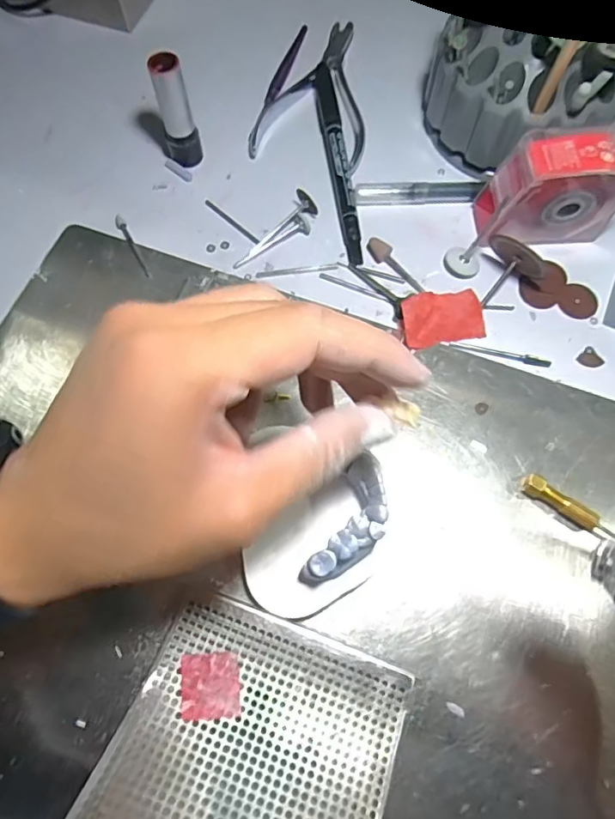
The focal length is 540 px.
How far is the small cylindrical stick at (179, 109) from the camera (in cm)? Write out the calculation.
Opposite edges: (161, 51), (190, 168)
Actual size across the line of sight: about 6.6 cm
Size in pixels = sqrt((190 - 161)^2 + (168 - 51)^2) = 121 px
Distance = focal length * actual size / size in pixels = 540 * 6.6 / 121 = 29.5 cm
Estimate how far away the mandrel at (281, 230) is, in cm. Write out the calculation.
Opposite edges: (303, 189), (236, 269)
Actual size across the line of sight: about 5.7 cm
Size in pixels = sqrt((303 - 236)^2 + (269 - 189)^2) = 104 px
Distance = focal length * actual size / size in pixels = 540 * 5.7 / 104 = 29.6 cm
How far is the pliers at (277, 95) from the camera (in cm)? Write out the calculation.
Opposite edges: (349, 21), (350, 174)
Actual size across the line of sight: about 9.4 cm
Size in pixels = sqrt((350 - 349)^2 + (174 - 21)^2) = 153 px
Distance = focal length * actual size / size in pixels = 540 * 9.4 / 153 = 33.2 cm
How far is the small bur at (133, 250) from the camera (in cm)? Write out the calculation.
Opposite edges: (115, 216), (151, 275)
Actual size across the line of sight: about 3.8 cm
Size in pixels = sqrt((151 - 115)^2 + (275 - 216)^2) = 69 px
Distance = focal length * actual size / size in pixels = 540 * 3.8 / 69 = 29.7 cm
